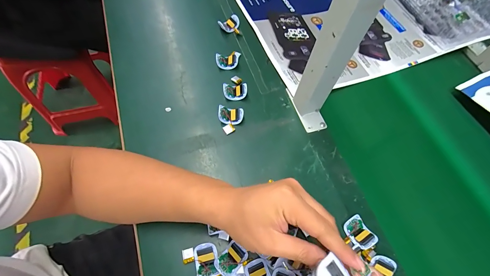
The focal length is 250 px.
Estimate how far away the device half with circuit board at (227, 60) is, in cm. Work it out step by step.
Edges: (215, 54), (241, 54)
Real size ≈ 5.1 cm
Apparent size = 241 − 215 = 26 px
Distance = focal length × real size / apparent size = 250 × 5.1 / 26 = 49.0 cm
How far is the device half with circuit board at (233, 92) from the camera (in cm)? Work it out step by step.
Edges: (223, 91), (247, 91)
Real size ≈ 4.4 cm
Apparent size = 247 − 223 = 24 px
Distance = focal length × real size / apparent size = 250 × 4.4 / 24 = 45.8 cm
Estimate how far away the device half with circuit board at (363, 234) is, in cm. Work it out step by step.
Edges: (347, 220), (371, 248)
Real size ≈ 5.2 cm
Apparent size = √((371 − 347)² + (248 − 220)²) = 37 px
Distance = focal length × real size / apparent size = 250 × 5.2 / 37 = 35.1 cm
